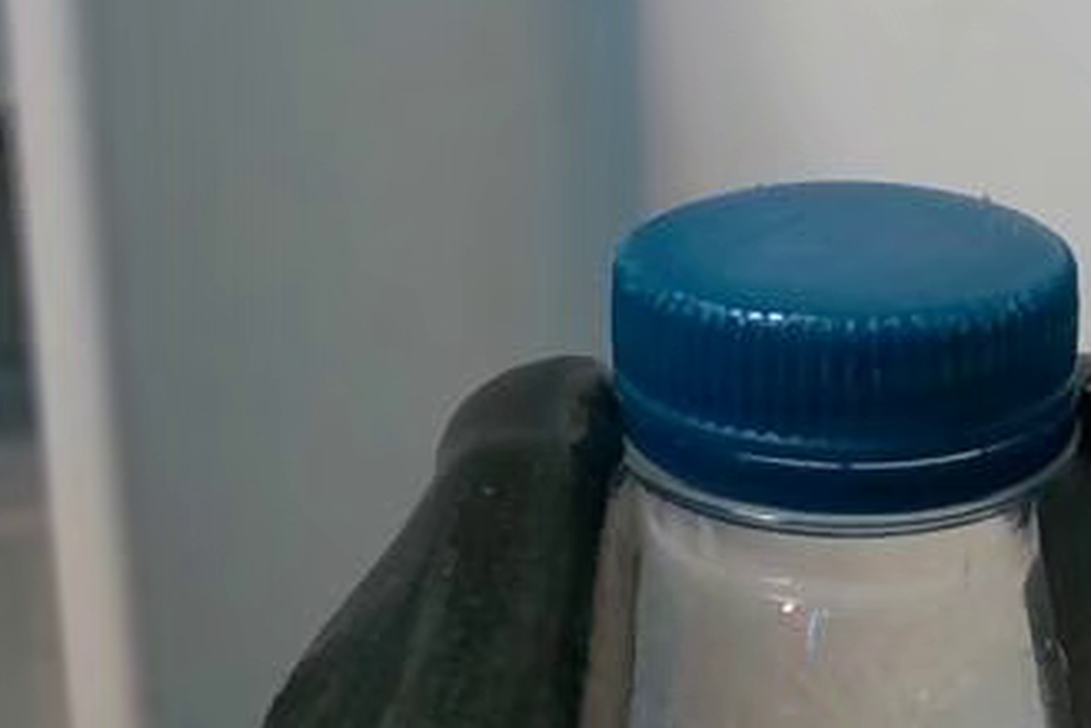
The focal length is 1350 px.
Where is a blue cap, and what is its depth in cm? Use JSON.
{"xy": [833, 347], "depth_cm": 7.4}
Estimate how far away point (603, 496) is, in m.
0.079
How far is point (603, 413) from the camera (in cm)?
8.7
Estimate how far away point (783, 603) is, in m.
0.081
